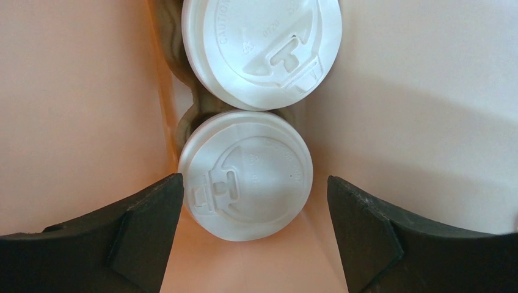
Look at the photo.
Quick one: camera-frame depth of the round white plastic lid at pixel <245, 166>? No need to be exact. Roughly 0.15m
